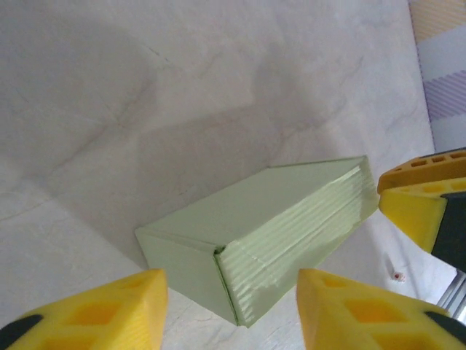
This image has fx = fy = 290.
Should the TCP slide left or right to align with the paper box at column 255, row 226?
right

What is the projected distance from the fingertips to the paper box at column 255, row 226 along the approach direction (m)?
0.051m

